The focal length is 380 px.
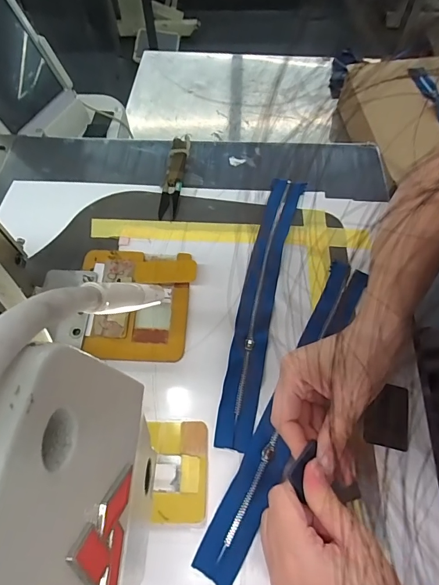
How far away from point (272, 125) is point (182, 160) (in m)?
0.538

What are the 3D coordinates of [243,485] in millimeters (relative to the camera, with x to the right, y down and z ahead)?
(18, 150, 295)

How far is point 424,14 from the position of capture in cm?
176.8

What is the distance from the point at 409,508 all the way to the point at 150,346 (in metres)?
0.260

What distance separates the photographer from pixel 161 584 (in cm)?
26.8

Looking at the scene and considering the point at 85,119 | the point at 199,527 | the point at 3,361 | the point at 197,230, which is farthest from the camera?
the point at 85,119

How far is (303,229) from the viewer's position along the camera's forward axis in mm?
406

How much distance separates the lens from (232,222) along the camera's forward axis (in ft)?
1.347

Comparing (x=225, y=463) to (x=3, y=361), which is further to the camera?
(x=225, y=463)

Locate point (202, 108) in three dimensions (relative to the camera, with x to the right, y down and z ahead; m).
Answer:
(-0.042, -0.440, 0.894)

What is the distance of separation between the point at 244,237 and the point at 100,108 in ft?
1.511

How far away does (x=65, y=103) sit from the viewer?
622mm

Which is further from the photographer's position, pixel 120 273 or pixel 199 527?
pixel 120 273

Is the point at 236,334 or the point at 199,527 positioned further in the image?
the point at 236,334

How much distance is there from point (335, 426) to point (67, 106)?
2.093 ft

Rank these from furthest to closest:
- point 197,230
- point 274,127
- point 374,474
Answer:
1. point 274,127
2. point 197,230
3. point 374,474

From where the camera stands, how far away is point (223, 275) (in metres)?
0.382

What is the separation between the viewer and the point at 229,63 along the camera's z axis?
0.964 m

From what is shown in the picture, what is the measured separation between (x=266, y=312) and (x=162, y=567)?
0.711ft

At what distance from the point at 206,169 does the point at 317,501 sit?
35.7 centimetres

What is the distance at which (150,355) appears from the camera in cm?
34.0

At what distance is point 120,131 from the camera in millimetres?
662

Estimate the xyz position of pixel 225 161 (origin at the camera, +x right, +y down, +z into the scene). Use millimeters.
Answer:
(7, -159, 454)
